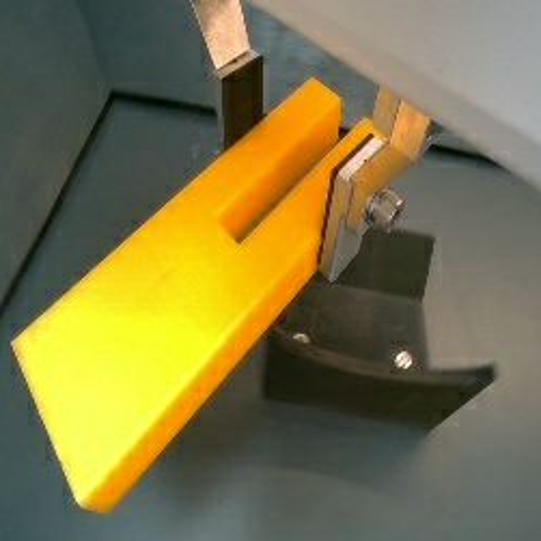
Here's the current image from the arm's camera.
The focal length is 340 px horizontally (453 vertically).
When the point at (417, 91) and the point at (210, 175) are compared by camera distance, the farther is the point at (210, 175).
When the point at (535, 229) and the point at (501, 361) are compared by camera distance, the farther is the point at (535, 229).
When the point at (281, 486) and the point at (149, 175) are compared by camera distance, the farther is the point at (149, 175).
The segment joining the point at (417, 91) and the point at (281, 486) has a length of 20.2 cm.
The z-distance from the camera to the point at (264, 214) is 15.7 cm.
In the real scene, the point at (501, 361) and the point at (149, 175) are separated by 32.8 cm, point to point.
